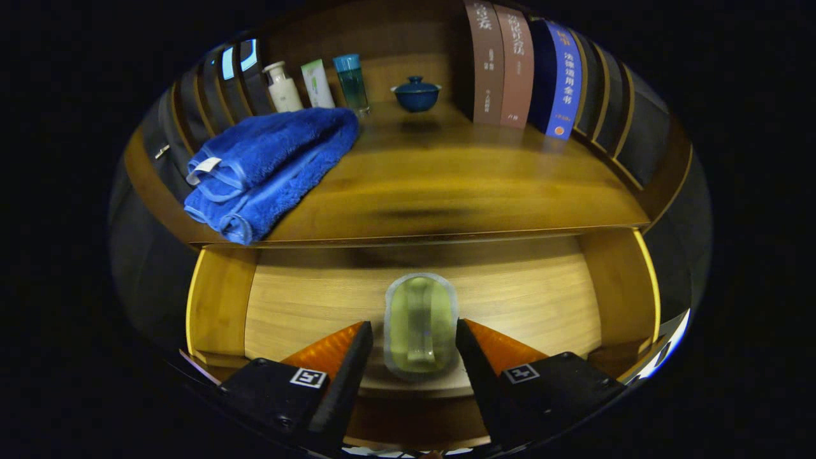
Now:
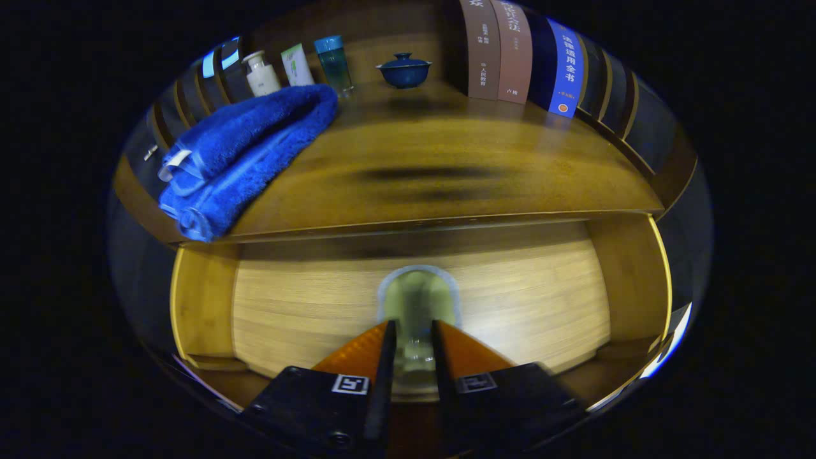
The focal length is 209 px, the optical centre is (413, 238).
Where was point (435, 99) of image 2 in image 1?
[443, 123]
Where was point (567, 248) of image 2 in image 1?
[560, 261]
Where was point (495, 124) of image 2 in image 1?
[495, 151]
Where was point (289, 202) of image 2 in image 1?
[321, 215]
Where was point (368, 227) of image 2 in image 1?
[390, 239]
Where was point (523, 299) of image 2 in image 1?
[518, 305]
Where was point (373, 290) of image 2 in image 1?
[383, 296]
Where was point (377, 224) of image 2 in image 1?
[398, 237]
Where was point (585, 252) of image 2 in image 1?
[576, 264]
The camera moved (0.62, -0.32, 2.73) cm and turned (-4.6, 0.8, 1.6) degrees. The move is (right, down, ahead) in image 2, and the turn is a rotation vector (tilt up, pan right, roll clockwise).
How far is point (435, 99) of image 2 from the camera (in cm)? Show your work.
In image 1: (443, 123)
Lens distortion: too large to triangulate
Depth by eye ≈ 17.7 cm
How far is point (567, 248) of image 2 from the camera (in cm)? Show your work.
In image 1: (560, 261)
Lens distortion: too large to triangulate
Depth by eye ≈ 18.9 cm
